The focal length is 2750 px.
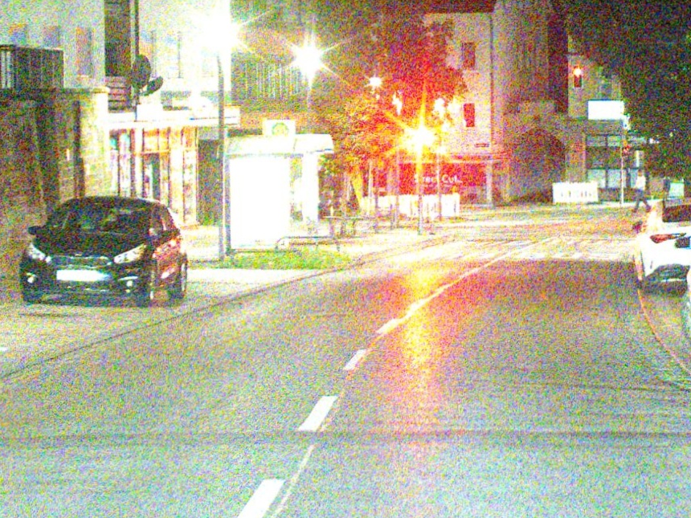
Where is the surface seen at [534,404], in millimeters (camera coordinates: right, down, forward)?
(1372, 1049, 19943)

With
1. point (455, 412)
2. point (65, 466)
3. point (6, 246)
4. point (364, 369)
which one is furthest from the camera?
point (6, 246)

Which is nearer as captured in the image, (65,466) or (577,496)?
(577,496)

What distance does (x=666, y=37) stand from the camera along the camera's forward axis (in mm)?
55261

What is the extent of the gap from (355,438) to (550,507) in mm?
3916

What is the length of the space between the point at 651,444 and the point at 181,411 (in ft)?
14.0

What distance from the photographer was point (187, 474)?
49.4 ft

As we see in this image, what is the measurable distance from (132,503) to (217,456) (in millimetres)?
2424

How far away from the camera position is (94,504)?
1361 cm

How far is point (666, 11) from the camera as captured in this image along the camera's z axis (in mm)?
55093

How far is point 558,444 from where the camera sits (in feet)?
54.3

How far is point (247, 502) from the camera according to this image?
535 inches

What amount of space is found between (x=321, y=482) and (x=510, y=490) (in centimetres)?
105

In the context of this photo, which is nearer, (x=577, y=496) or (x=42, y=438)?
(x=577, y=496)

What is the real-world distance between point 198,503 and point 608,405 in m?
7.00

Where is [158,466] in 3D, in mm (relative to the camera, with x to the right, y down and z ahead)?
(-1045, 1154, 15539)

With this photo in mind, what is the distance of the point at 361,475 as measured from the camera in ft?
48.6

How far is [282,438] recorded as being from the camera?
17124mm

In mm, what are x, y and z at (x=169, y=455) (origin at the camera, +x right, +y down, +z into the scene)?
(-1015, 1127, 15975)

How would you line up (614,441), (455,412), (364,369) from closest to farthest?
(614,441), (455,412), (364,369)

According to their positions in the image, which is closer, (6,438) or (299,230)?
(6,438)

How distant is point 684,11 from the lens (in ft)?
180

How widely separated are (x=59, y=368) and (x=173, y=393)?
398 cm
